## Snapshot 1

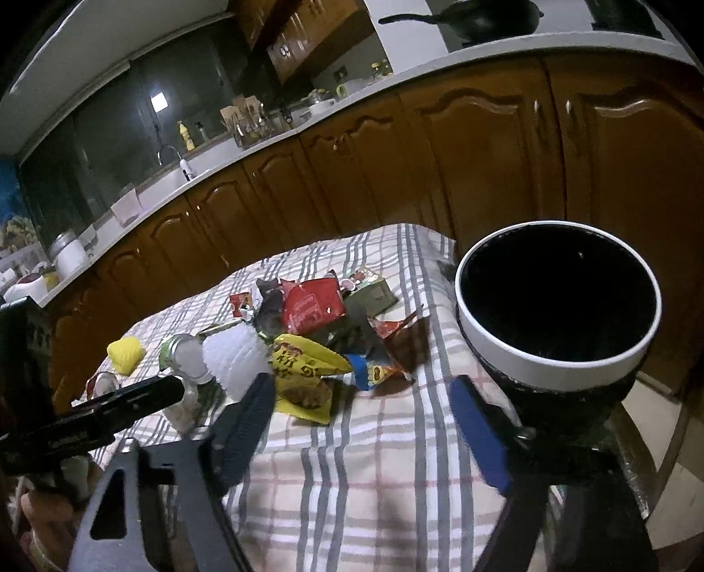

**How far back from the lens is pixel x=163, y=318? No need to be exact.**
54 cm

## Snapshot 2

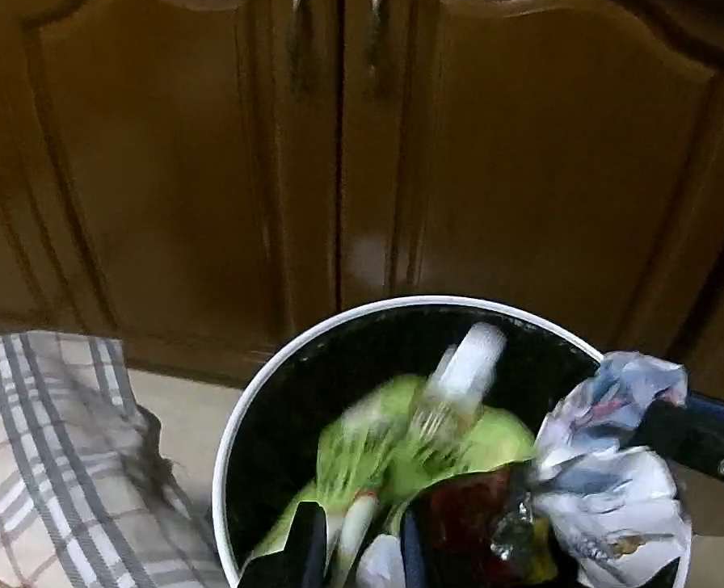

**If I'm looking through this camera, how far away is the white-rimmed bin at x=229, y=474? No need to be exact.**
18 cm

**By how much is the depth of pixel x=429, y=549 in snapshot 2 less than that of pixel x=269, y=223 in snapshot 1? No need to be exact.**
143 cm

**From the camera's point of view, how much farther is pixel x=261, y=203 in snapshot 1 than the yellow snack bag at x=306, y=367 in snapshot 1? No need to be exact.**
128 cm

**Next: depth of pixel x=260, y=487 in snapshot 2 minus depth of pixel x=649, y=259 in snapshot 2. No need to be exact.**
-33 cm

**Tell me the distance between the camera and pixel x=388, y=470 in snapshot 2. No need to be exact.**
13 cm

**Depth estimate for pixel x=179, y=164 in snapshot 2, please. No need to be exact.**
55 cm

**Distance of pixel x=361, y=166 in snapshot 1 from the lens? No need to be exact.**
109 cm

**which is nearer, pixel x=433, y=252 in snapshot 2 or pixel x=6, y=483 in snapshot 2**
pixel x=6, y=483 in snapshot 2

